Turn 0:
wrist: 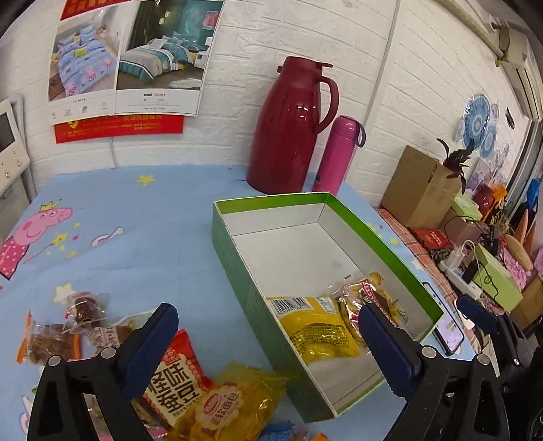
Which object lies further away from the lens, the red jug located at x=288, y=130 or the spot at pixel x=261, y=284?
the red jug located at x=288, y=130
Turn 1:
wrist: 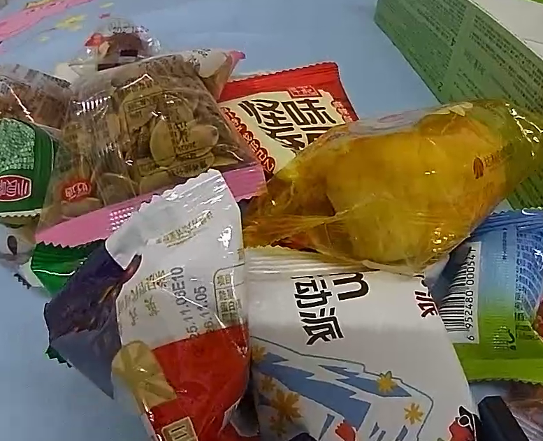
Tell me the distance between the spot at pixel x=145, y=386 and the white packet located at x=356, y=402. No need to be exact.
about 5 centimetres
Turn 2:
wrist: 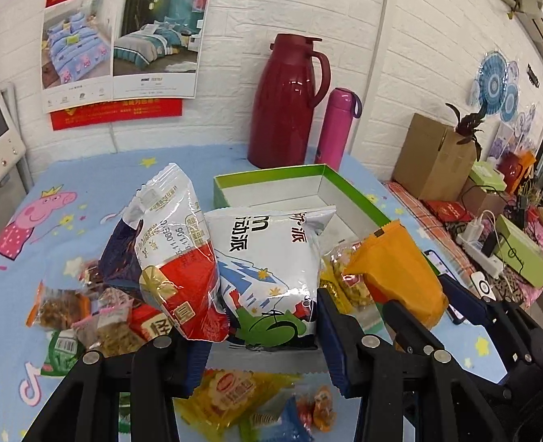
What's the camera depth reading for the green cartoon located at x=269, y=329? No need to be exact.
about 9 centimetres
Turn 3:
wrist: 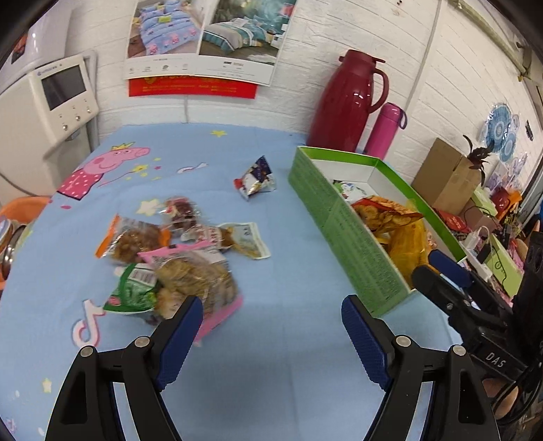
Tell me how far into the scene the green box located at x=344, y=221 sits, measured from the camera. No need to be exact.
about 25 centimetres
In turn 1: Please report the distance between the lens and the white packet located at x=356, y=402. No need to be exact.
about 9 centimetres
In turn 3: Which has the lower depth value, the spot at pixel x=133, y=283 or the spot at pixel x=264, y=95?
the spot at pixel x=133, y=283
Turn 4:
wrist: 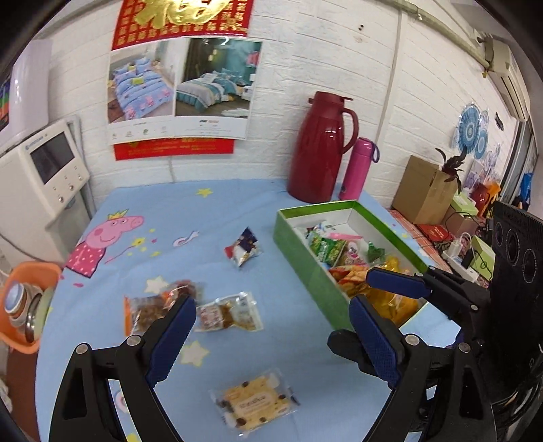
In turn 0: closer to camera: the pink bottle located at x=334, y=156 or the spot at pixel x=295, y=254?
the spot at pixel x=295, y=254
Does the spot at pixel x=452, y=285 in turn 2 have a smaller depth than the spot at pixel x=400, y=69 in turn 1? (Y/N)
Y
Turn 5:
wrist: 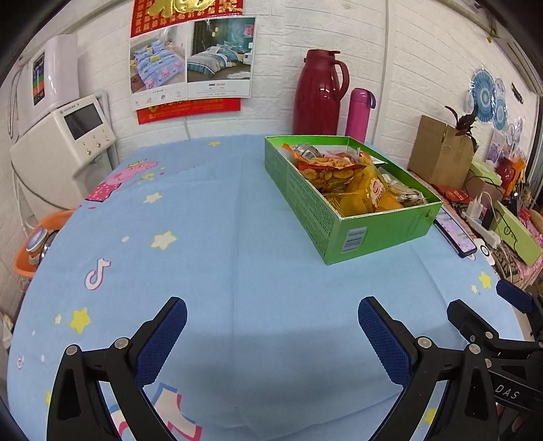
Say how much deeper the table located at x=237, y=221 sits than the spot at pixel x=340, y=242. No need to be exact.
about 8 centimetres
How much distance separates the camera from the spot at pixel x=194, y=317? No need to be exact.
about 19 centimetres
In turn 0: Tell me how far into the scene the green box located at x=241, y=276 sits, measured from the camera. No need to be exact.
about 23 centimetres
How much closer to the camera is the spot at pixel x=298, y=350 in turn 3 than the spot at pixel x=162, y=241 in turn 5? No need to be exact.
9 centimetres
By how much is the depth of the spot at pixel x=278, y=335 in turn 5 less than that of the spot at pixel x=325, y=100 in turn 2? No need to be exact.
41 centimetres
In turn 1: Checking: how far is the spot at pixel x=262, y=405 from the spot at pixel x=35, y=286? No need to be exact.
about 10 centimetres
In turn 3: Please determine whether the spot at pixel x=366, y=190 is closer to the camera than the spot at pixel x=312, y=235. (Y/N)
N
